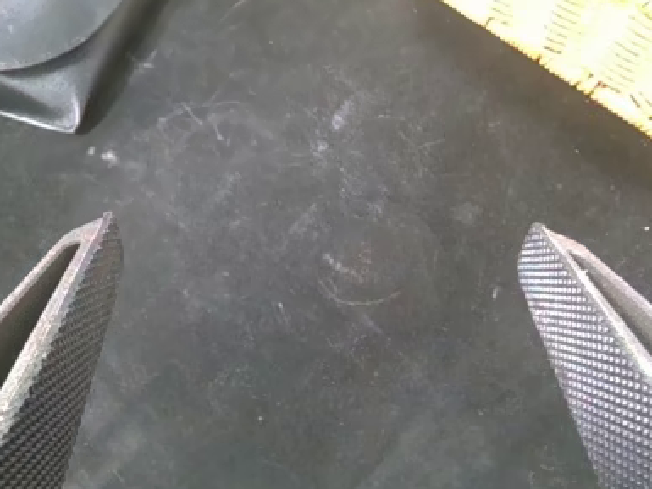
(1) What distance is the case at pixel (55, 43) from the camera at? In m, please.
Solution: 0.293 m
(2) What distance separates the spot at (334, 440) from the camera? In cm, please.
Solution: 24.2 cm
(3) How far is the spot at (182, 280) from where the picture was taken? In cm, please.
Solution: 27.0 cm
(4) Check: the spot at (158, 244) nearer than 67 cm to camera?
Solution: yes
